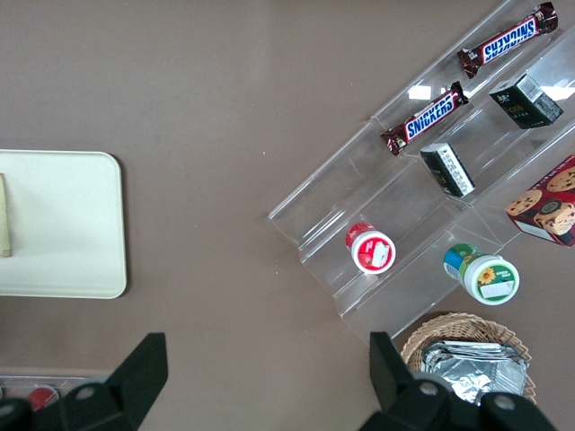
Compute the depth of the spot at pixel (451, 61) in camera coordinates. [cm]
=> About 55.0 centimetres.
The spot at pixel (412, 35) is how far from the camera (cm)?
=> The spot at pixel (412, 35) sits about 55.1 centimetres away.
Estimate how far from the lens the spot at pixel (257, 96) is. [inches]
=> I'd say 22.4 inches.
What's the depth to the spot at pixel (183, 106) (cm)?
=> It's roughly 57.3 centimetres from the lens.
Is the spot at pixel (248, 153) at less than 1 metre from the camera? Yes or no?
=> Yes
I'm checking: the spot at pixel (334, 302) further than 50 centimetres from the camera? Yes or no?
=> Yes
